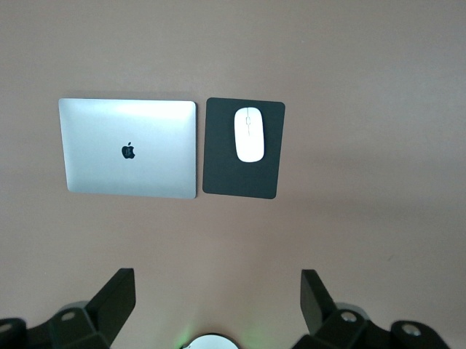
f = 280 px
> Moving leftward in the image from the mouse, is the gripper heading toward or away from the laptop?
toward
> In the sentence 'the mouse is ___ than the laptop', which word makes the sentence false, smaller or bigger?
bigger
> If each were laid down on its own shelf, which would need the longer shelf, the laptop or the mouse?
the laptop
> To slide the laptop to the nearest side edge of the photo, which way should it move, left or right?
left
